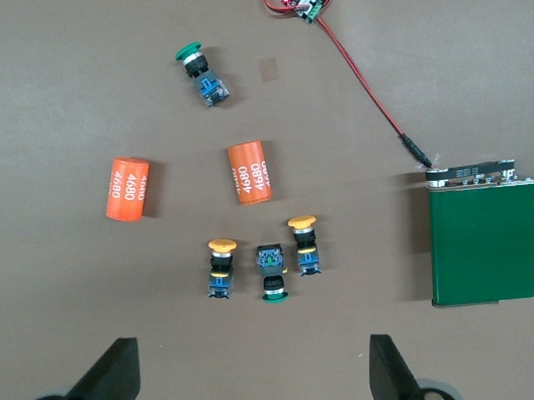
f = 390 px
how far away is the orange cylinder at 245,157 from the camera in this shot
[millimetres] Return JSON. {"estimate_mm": 507}
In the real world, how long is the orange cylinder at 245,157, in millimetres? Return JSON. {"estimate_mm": 77}
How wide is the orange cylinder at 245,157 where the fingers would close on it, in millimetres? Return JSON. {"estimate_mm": 44}
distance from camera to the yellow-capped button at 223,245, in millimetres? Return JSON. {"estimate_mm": 537}
